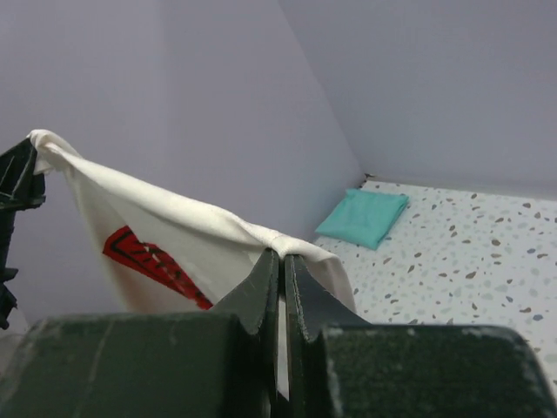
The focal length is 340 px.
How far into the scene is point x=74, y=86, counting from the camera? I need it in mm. 716 mm
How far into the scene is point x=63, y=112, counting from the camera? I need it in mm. 714 mm
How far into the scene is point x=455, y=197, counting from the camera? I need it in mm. 935 mm
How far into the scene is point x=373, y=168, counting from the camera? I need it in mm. 1196 mm
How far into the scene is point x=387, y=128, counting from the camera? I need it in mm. 1007 mm
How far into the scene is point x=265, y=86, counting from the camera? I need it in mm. 975 mm
